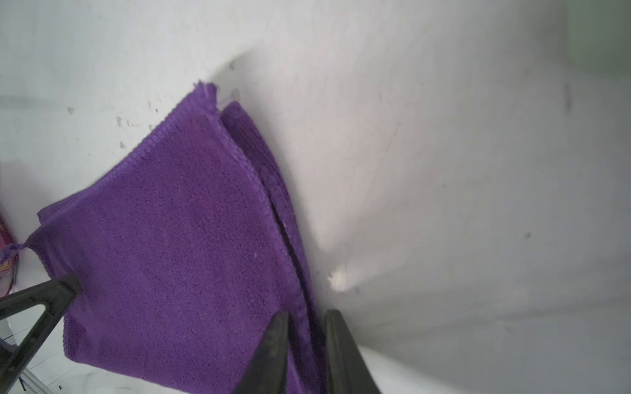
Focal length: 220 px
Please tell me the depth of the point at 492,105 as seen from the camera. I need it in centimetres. approximately 6.0 centimetres
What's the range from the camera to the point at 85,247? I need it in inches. approximately 6.5 inches
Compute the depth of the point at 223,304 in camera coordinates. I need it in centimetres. approximately 11.4 centimetres
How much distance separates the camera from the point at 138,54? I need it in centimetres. approximately 11.4 centimetres
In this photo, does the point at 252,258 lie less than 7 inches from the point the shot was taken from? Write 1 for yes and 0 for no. 1
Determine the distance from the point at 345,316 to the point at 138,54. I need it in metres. approximately 0.158 metres
